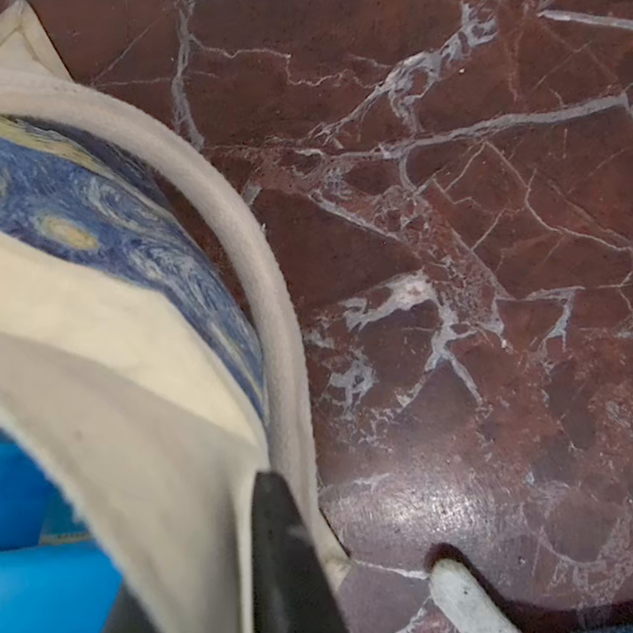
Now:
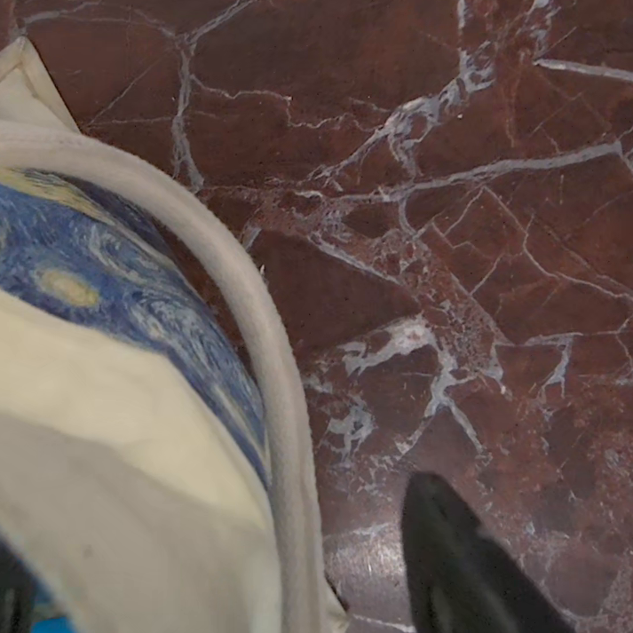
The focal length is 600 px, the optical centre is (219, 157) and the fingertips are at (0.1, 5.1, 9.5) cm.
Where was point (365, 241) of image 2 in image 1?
[366, 198]
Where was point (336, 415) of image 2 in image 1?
[338, 369]
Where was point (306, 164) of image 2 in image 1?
[306, 122]
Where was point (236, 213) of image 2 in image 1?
[237, 173]
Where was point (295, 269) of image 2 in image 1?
[296, 227]
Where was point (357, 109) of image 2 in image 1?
[357, 66]
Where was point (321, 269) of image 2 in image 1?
[322, 226]
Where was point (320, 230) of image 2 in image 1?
[321, 188]
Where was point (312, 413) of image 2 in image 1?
[311, 363]
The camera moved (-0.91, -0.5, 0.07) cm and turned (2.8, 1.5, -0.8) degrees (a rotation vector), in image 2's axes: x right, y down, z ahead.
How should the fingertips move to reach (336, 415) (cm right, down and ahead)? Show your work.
Same point in image 1: (338, 369)
Lens distortion: small, but non-square pixels can throw off triangulation
Estimated depth ≈ 33.7 cm
Right of the camera ≈ 6.6 cm
Down from the camera ≈ 13.5 cm
Offset = (right, down, depth) - fingertips = (6.6, 13.5, 33.7) - (0.1, 5.1, 9.5) = (6.5, 8.4, 24.2) cm
Between the fingers? no
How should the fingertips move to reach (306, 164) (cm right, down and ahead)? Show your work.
Same point in image 1: (306, 122)
Lens distortion: small
Without the rotation = (306, 122) rotated by (-2.8, -1.5, 0.8) degrees = (290, 153)
Disparity in x = 290 - 306 = -16 px
Pixels from centre = 290 - 219 = 71 px
Depth = (focal length · move right - pixels from centre · move ahead) / disparity = (600 · (-0.91) - 71 · 0.07) / (-16) = (-546 - 4.97) / (-16) = -550.97 / (-16) = 34.4 cm
Right of the camera = (x - centre x) · depth / focal length = (306 - 219) · 34.4 / 600 = 5.0 cm
Down from the camera = (y - centre y) · depth / focal length = (164 - 157) · 34.4 / 600 = 0.4 cm
Offset = (right, down, depth) - fingertips = (5.0, 0.4, 34.4) - (0.1, 5.1, 9.5) = (4.9, -4.7, 24.9) cm
Between the fingers? no
